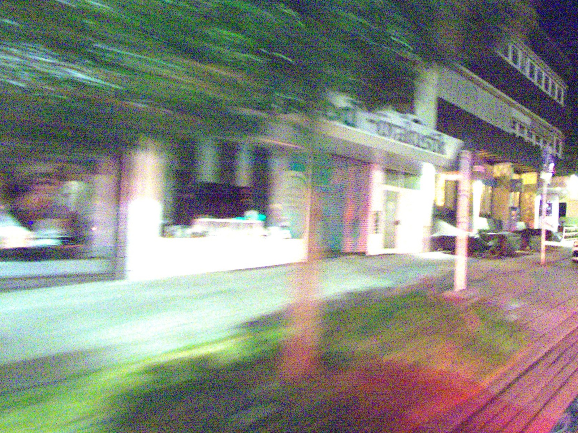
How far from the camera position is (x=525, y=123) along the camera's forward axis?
1924cm

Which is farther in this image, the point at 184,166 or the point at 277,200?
the point at 277,200

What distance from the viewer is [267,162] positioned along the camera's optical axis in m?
9.42

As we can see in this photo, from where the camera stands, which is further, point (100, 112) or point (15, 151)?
point (15, 151)

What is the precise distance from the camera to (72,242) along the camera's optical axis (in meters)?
6.59

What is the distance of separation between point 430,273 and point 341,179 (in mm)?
4994

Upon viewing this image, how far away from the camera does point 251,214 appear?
8791 mm

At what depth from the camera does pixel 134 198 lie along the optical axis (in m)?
6.68

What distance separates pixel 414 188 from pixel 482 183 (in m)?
7.95

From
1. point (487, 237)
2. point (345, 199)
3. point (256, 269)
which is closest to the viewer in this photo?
point (256, 269)

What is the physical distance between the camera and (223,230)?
329 inches

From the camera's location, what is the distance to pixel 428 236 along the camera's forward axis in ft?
42.2

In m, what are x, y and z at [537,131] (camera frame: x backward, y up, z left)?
(-19.90, 4.67, -14.27)

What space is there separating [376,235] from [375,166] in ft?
6.83

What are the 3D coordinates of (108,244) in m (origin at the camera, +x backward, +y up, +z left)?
(-6.60, -0.48, 3.23)

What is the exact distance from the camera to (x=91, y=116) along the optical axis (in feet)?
5.33

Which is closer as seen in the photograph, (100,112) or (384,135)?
(100,112)

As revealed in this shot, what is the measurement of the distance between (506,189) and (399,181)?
30.0 feet

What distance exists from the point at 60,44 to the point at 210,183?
6.80 m

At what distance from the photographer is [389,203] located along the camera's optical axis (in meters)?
11.4

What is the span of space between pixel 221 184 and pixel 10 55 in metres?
6.95

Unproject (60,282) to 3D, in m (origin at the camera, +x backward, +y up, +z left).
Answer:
(-6.16, -1.05, 3.79)

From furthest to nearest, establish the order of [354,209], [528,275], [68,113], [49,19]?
[354,209] → [528,275] → [68,113] → [49,19]
